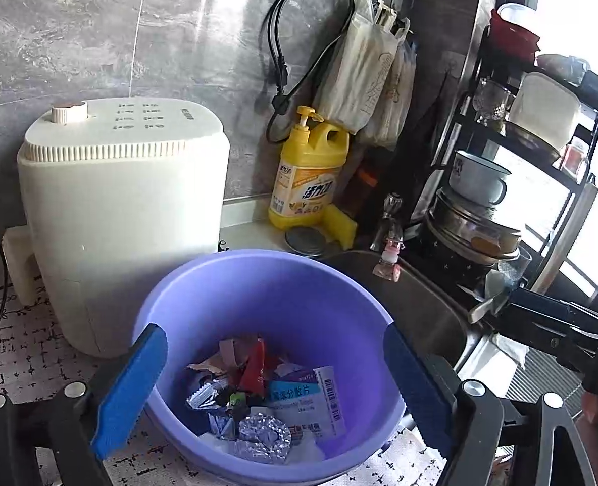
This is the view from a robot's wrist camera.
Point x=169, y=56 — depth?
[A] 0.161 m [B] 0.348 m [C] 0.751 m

B

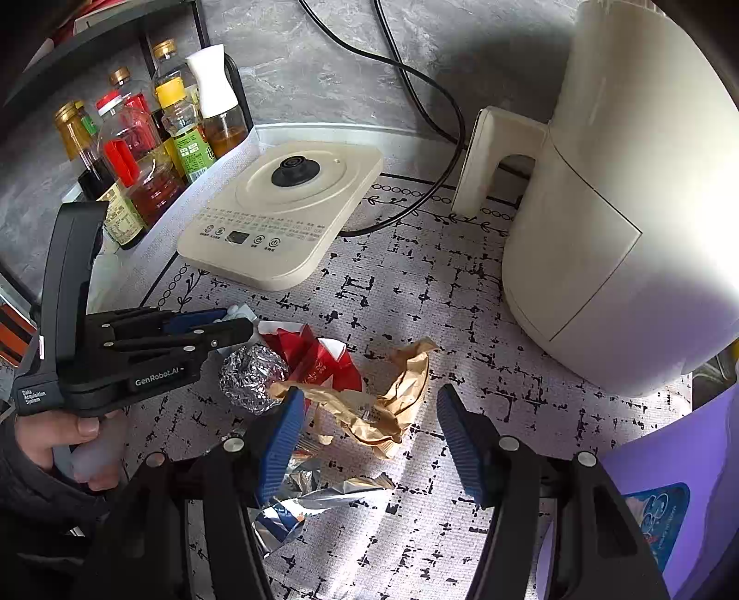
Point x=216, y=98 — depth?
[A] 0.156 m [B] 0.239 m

B

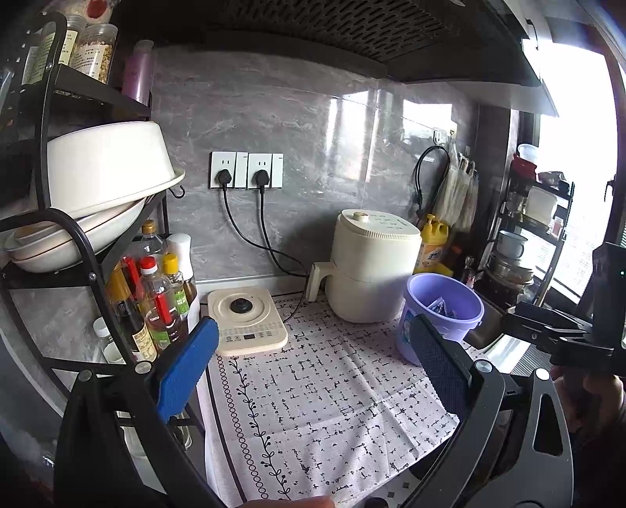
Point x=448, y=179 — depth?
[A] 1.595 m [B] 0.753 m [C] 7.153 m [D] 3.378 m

B

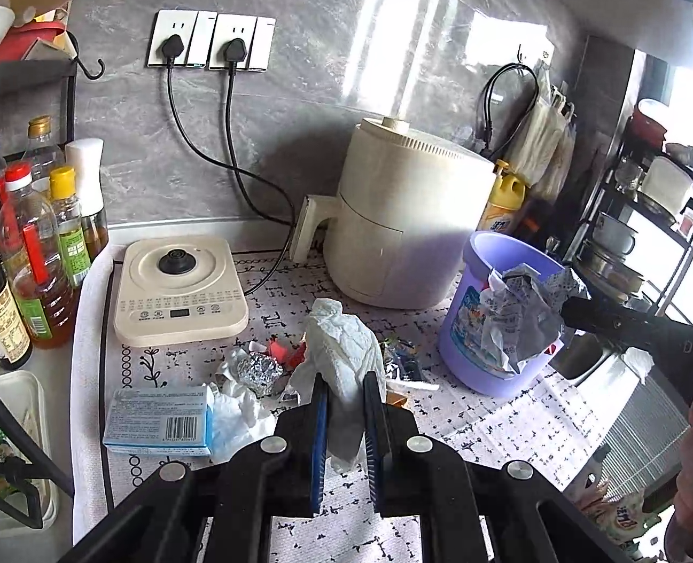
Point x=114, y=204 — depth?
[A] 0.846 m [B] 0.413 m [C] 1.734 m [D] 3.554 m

B

